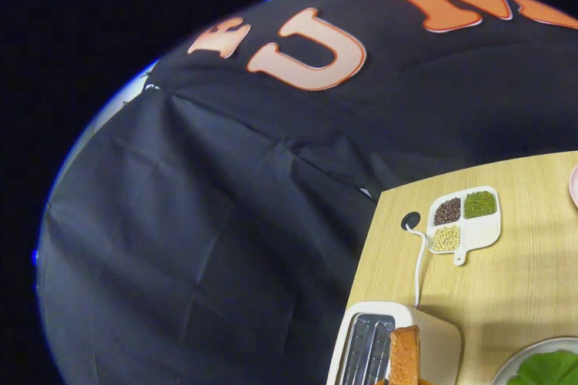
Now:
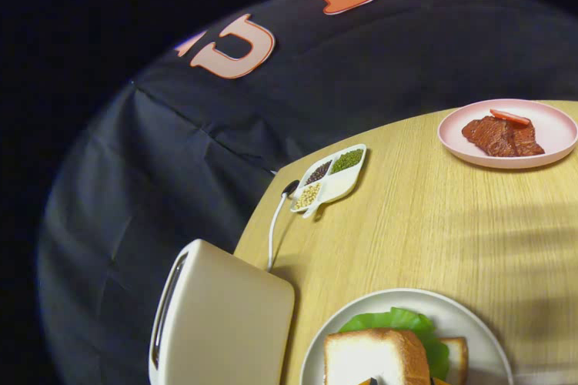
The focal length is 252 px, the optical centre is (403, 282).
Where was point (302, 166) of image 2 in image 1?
[414, 196]
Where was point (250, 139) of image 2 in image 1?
[336, 156]
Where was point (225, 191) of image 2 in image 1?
[318, 211]
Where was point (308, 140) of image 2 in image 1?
[395, 157]
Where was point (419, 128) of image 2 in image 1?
[539, 175]
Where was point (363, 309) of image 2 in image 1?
[536, 351]
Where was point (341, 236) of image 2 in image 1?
[496, 284]
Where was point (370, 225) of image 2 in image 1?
[523, 277]
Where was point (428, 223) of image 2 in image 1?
[573, 282]
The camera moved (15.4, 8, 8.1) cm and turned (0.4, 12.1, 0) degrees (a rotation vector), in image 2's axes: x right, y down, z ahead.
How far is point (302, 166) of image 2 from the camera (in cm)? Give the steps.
In image 1: (414, 196)
Lens distortion: too large to triangulate
Estimated depth: about 54.7 cm
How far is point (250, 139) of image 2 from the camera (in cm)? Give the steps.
In image 1: (336, 156)
Lens distortion: too large to triangulate
Estimated depth: about 64.3 cm
